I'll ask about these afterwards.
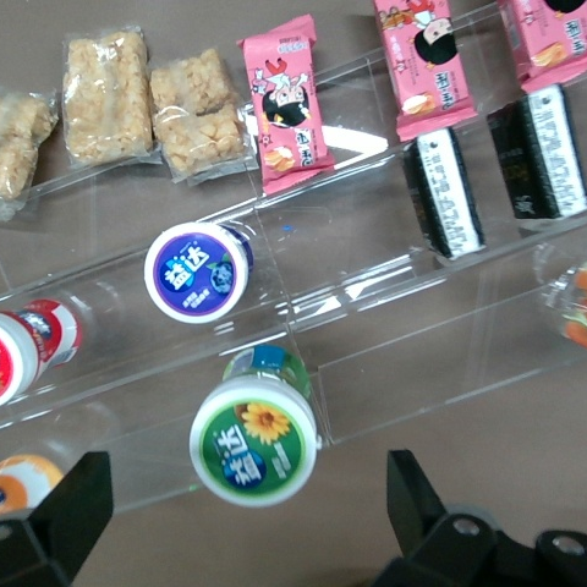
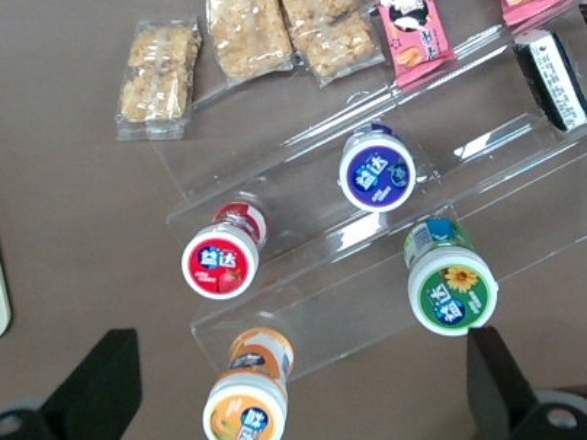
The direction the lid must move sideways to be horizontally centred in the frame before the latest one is right.
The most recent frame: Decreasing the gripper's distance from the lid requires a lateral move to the right.
